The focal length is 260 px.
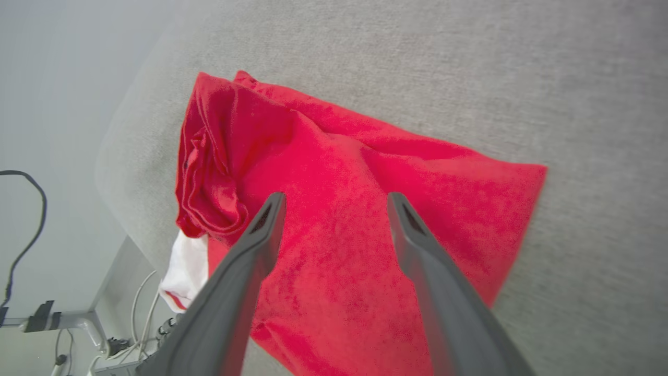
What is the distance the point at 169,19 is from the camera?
51.7cm

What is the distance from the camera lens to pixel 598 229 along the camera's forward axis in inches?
4.07

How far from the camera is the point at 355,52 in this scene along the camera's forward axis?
199 millimetres

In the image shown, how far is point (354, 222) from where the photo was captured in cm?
14.7

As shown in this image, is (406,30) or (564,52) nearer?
(564,52)

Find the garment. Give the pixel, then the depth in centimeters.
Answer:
(334,172), 15.8 centimeters

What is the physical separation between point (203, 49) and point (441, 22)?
12.06 inches

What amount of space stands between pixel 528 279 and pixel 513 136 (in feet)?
0.229

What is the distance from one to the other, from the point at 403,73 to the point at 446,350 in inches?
6.42

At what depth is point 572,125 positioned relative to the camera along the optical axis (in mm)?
119

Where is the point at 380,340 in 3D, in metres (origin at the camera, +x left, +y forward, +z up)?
(-0.025, 0.129, -0.081)

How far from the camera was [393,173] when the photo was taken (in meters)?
0.146

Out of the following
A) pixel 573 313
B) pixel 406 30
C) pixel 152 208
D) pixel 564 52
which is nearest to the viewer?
pixel 573 313

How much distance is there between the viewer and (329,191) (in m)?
0.158

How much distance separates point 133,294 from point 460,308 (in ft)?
3.542

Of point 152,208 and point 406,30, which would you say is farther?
point 152,208

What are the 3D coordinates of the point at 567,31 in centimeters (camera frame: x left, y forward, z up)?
(-13.0, 13.4, 8.5)

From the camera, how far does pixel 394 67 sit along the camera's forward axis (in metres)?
0.178
